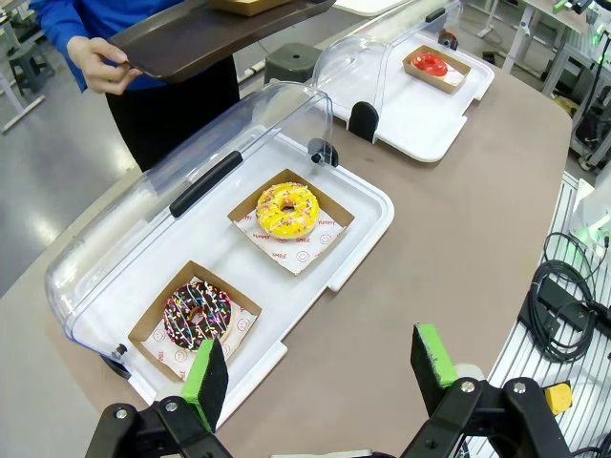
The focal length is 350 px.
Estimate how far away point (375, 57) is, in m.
0.51
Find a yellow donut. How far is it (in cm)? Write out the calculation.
Pixel: (296, 223)
Edges: (257, 210), (318, 210)
Size in the image = 318 - 257 = 61 px
Physical size ≈ 9.0 cm
Distance = focal length × physical size / size in the image = 350 × 9.0 / 61 = 51.6 cm
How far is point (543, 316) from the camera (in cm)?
58.6
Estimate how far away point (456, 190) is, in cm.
57.4
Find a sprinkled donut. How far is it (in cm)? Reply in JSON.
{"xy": [198, 309], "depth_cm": 42.1}
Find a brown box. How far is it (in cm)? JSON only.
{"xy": [151, 317], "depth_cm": 43.1}
